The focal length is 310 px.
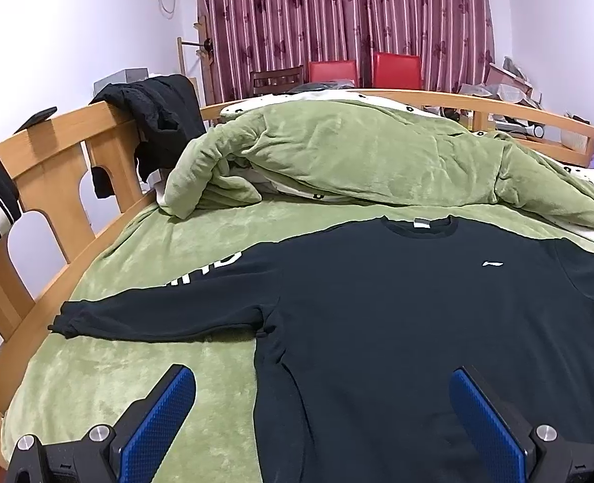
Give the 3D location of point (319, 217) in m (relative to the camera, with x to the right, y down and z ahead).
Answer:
(0.051, -0.057, 0.711)

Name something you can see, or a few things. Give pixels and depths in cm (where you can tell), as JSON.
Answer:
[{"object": "curved wooden bed rail", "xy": [54, 174]}, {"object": "black long-sleeved cotton sweatshirt", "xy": [403, 333], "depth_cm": 37.8}, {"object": "green plush blanket", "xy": [94, 393], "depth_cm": 33.3}]

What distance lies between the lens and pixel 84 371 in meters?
0.37

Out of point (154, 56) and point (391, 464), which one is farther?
point (154, 56)

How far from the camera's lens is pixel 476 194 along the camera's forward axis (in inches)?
27.08

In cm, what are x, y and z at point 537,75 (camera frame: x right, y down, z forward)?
(174.3, -135.5, 151.8)

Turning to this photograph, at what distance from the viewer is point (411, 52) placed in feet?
6.43

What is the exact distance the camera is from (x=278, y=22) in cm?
196.7

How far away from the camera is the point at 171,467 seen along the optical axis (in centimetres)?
24.7

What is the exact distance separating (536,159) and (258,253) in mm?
844

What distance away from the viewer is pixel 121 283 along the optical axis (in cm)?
57.6

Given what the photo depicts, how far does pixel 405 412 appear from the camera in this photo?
276 mm

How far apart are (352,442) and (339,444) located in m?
0.01

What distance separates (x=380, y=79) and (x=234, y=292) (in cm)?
204.3

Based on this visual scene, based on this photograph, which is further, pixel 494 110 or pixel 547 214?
pixel 494 110

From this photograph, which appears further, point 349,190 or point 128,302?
point 349,190

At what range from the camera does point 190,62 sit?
87.61 inches

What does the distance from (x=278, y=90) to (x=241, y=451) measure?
7.785 feet
